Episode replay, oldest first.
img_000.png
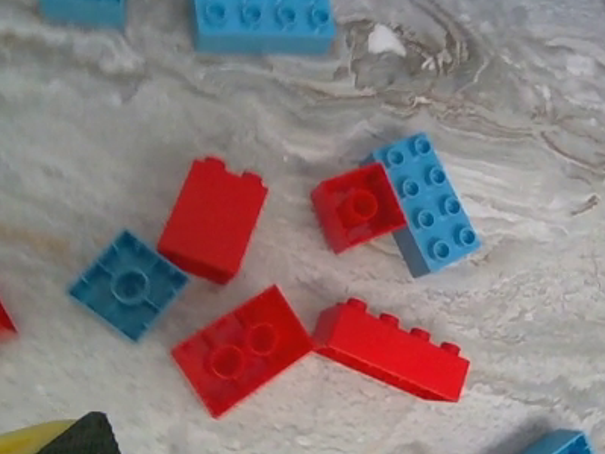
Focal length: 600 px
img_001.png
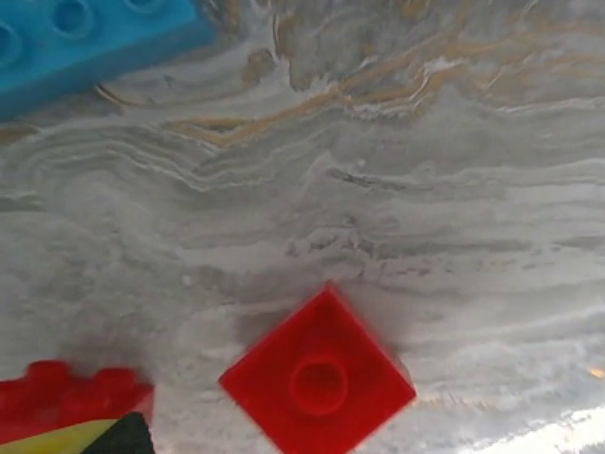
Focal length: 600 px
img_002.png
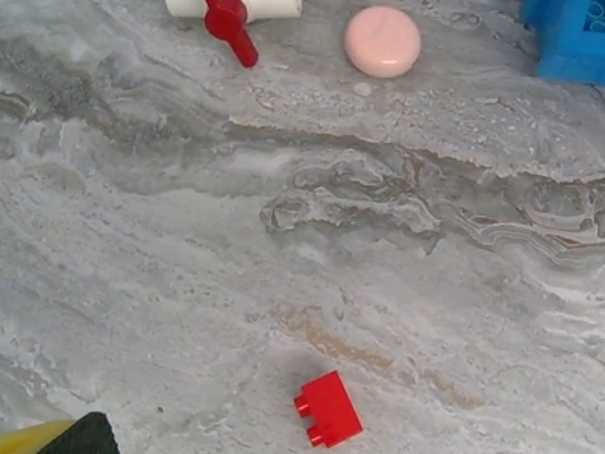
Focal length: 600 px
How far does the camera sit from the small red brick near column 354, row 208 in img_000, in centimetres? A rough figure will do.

28 cm

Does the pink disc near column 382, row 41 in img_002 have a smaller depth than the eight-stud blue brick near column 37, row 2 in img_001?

no

